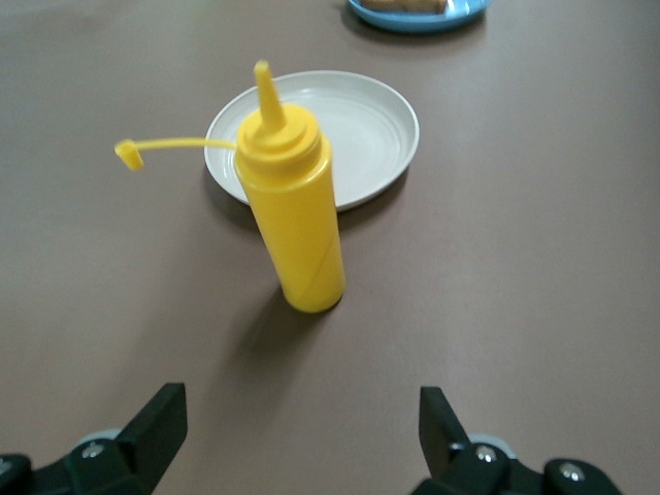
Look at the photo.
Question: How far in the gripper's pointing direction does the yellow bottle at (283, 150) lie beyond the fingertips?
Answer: 0.020m

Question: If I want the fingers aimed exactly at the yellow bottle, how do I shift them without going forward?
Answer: left 0.010m and up 0.101m

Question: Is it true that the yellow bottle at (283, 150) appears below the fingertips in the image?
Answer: no

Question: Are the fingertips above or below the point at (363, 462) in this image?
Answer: above

